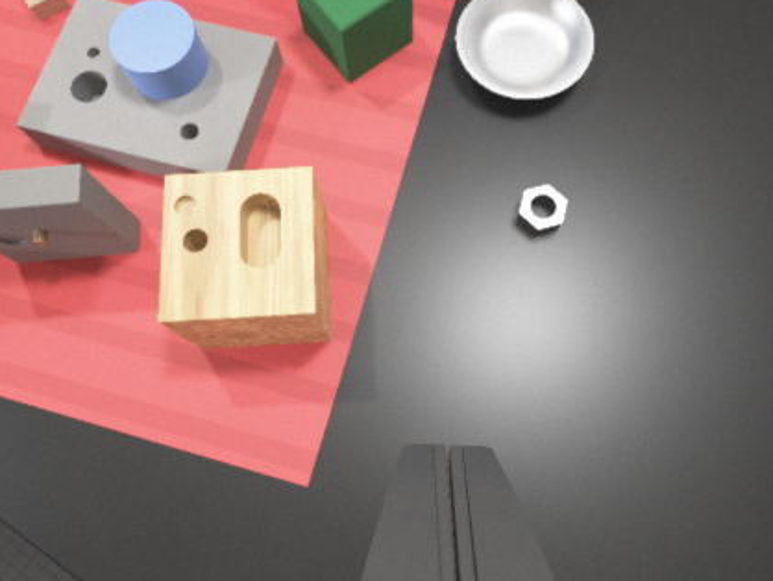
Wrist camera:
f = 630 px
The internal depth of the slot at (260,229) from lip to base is 1.7cm.
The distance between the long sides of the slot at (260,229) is 2.1cm.
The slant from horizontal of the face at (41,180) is 0°.
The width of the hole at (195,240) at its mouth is 1.3cm.
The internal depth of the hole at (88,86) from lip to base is 2.3cm.
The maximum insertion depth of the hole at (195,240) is 2.0cm.
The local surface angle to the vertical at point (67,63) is 90°.
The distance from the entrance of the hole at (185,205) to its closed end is 0.3cm.
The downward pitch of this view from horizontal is 73°.
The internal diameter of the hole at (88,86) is 2.3cm.
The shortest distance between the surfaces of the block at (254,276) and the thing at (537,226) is 11.6cm.
